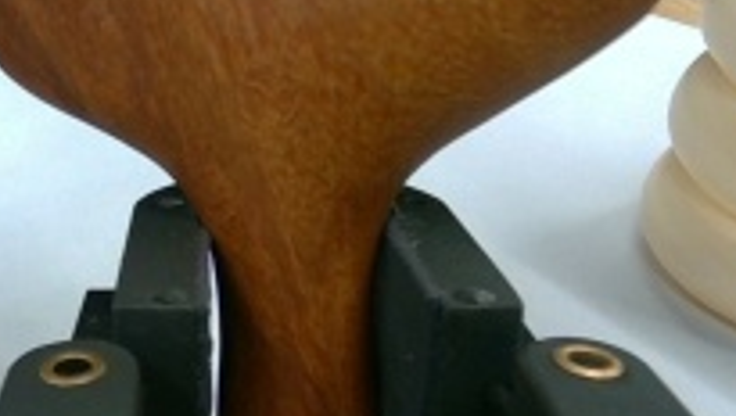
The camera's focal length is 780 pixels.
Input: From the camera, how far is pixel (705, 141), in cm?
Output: Its depth is about 24 centimeters.
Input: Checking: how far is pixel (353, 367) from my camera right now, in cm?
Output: It's about 9 centimeters away.
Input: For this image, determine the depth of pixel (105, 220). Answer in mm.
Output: The camera is 282 millimeters from pixel (105, 220).
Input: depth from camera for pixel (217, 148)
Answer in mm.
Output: I'd say 93 millimeters.
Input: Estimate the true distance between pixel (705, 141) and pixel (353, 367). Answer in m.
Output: 0.18 meters
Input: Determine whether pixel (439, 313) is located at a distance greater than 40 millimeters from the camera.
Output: yes
